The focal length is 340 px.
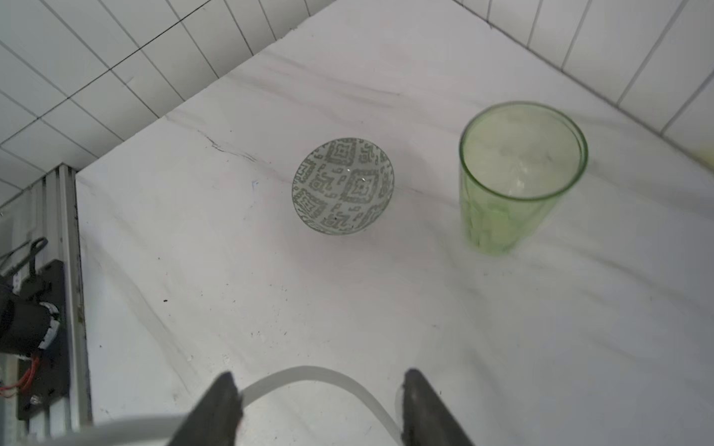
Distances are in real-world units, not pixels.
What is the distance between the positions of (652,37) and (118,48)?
0.693 meters

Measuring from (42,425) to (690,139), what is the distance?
78.7cm

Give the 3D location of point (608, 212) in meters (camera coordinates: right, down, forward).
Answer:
(0.251, -0.012, 0.373)

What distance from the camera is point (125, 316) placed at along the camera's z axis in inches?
16.65

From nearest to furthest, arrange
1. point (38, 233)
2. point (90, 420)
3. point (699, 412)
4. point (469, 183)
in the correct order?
point (469, 183)
point (699, 412)
point (90, 420)
point (38, 233)

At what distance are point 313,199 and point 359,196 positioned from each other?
0.056 m

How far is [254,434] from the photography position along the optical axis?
1.129 feet

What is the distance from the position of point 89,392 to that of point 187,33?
0.519 m

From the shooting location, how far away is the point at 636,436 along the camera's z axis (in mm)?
303

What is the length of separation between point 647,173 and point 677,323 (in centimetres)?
14.1

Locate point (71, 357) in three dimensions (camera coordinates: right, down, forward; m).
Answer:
(-0.371, 0.162, 0.406)

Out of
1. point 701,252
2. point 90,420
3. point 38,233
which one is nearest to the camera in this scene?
point 701,252

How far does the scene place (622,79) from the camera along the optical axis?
0.406 m

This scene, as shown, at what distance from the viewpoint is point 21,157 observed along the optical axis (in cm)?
51.9

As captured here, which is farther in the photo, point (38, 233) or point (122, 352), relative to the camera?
point (38, 233)

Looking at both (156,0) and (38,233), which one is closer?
(156,0)

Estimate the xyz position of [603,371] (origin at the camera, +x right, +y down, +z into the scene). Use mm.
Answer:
(207, 117, 322)

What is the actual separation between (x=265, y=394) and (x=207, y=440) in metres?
0.319

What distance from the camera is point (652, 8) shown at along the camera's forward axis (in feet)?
1.117

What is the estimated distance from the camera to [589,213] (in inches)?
14.77

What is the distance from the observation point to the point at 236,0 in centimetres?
53.6

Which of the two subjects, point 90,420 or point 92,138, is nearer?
point 90,420

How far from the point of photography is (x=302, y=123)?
1.622 feet
